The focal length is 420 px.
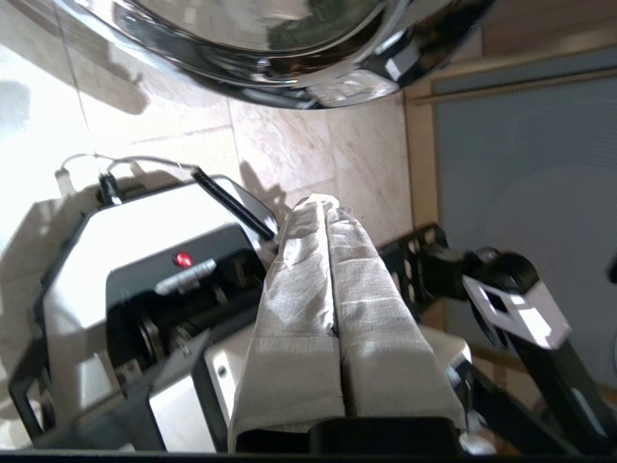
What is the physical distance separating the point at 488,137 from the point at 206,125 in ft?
2.837

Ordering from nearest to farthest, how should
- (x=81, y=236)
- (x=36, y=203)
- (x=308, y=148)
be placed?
(x=81, y=236), (x=36, y=203), (x=308, y=148)

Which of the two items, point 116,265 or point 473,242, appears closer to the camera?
point 116,265

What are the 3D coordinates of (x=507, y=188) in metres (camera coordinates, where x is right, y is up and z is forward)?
(0.608, 0.132, 1.336)

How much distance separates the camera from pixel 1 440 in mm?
787

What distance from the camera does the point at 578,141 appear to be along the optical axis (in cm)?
117.6

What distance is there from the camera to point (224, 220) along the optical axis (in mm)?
778

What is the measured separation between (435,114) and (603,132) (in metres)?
0.474

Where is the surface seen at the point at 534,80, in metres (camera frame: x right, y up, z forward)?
(0.618, 0.417, 1.201)

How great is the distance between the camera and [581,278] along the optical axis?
1.299 metres

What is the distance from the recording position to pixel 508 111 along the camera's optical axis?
4.166ft

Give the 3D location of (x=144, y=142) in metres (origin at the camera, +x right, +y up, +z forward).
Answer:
(-0.367, 0.197, 0.915)

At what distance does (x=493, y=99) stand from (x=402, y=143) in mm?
333

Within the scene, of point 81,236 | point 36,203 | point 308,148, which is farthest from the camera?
point 308,148

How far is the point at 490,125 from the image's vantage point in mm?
1317

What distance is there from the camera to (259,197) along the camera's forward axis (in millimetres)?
1141

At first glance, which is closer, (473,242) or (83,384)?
(83,384)

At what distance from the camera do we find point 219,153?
1.041m

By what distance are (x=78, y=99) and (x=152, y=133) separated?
0.159 metres

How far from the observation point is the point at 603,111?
111.9 cm

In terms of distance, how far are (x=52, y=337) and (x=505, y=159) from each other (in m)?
1.268

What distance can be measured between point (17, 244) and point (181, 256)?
1.131 ft

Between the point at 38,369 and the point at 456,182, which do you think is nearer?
the point at 38,369
